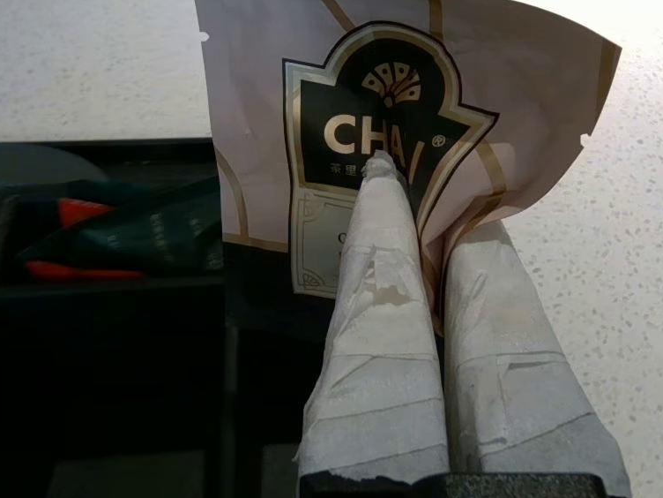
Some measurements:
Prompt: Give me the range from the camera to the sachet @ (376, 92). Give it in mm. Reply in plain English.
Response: Along the camera's viewing axis, the sachet @ (376, 92) is 109 mm out.

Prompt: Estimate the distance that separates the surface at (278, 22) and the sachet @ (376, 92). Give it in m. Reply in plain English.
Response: The straight-line distance between the surface at (278, 22) and the sachet @ (376, 92) is 0.023 m.

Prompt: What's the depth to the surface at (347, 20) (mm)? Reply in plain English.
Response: In camera coordinates, the surface at (347, 20) has a depth of 105 mm.

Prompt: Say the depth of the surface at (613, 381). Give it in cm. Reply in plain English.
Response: The estimated depth of the surface at (613, 381) from the camera is 25.9 cm.

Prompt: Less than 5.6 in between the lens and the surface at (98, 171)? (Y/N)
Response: N

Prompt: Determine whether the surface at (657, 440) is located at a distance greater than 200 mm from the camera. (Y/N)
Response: Y

